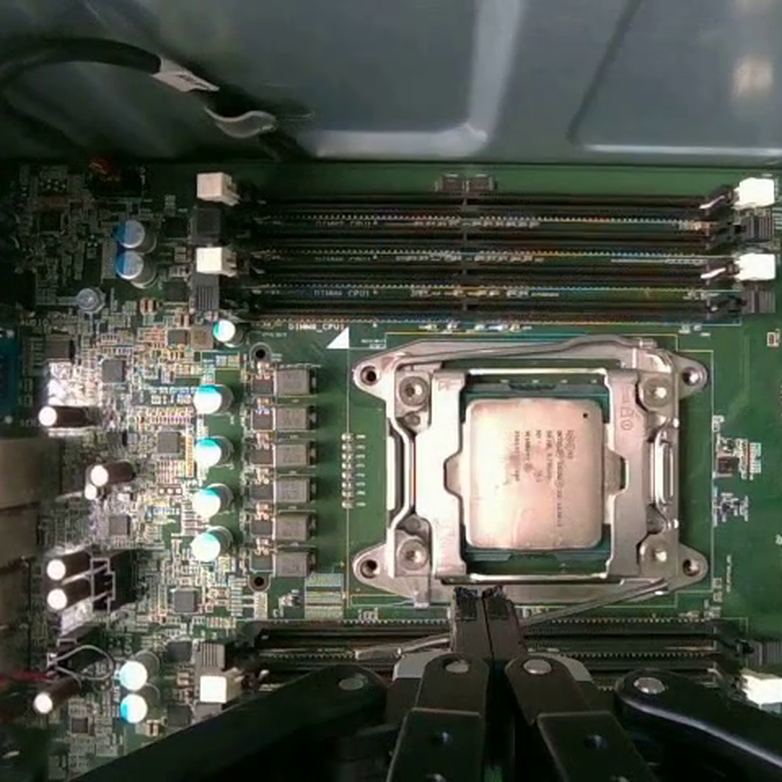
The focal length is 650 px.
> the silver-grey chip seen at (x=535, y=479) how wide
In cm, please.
3.9cm
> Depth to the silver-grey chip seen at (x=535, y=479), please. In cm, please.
18.4cm
